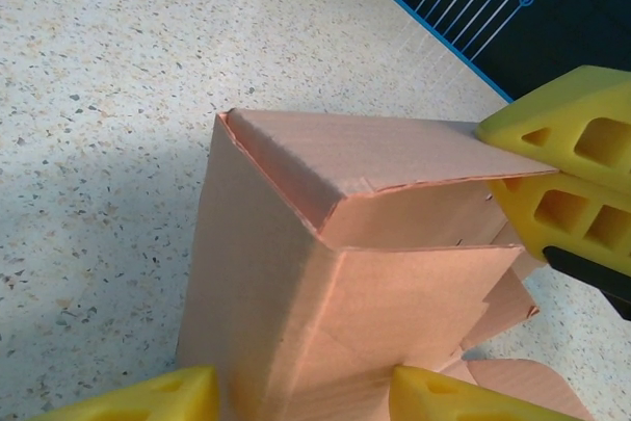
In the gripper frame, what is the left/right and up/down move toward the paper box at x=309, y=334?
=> right by 0.0 in, up by 1.1 in
